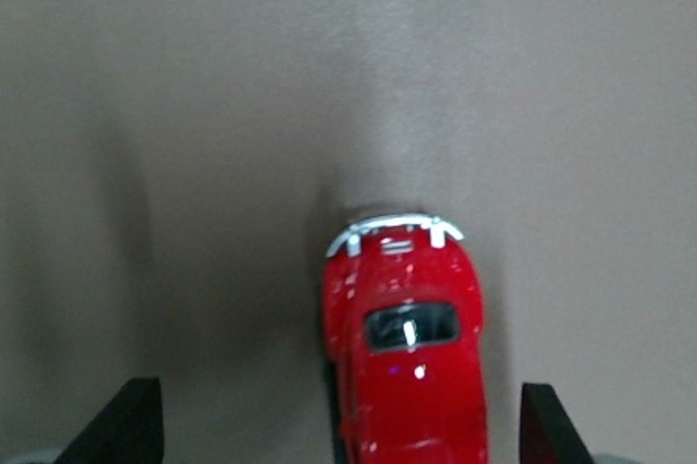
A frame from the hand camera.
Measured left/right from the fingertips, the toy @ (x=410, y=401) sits 0.7 in to the right.
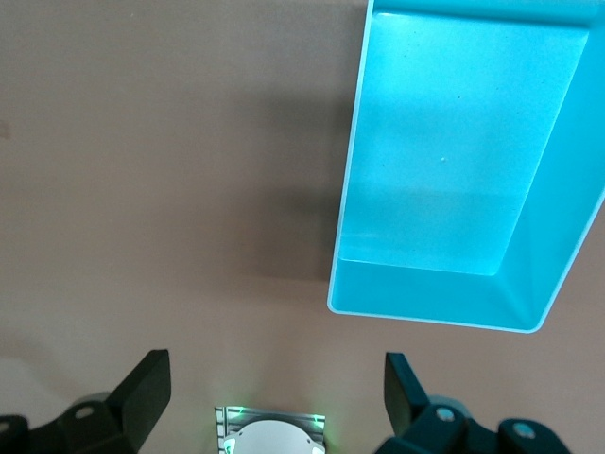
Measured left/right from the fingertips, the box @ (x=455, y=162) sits 7.5 in to the right.
